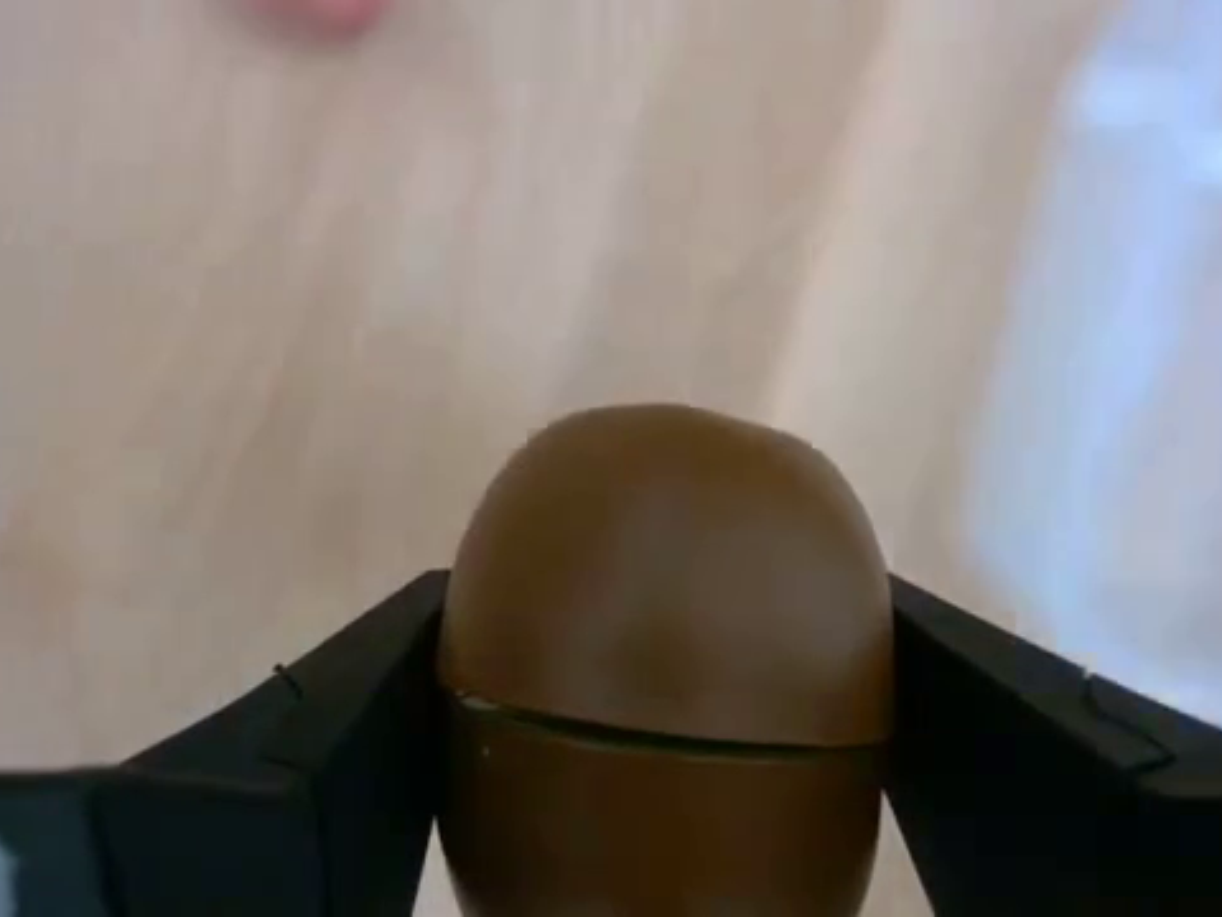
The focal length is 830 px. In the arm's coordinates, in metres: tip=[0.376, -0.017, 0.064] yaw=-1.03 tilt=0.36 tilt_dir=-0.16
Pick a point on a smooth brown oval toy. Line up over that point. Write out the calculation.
Smooth brown oval toy: at (665, 645)
Spot straight below the gripper: (646, 604)
Gap right in the image ≈ -0.009 m (measured in the arm's xy plane; from this camera angle, the point appears right of the landing spot)
Gap up in the image ≈ 0.004 m
Image right, in the arm's axes = (cos(yaw), sin(yaw)) = (cos(-1.03), sin(-1.03)) = (0.515, -0.857)
Image up, in the arm's axes = (-sin(yaw), cos(yaw)) = (0.857, 0.515)
Move = gap right × image right + gap up × image up = -0.009 × (0.515, -0.857) + 0.004 × (0.857, 0.515) = (-0.001, 0.010) m
Target = tip + move = (0.376, -0.017) + (-0.001, 0.010) = (0.375, -0.007) m
Length of the move = √((-0.001)² + 0.010²) = 0.010 m
Lined up to begin with (within 0.02 m)? 0.010 < 0.02, so yes
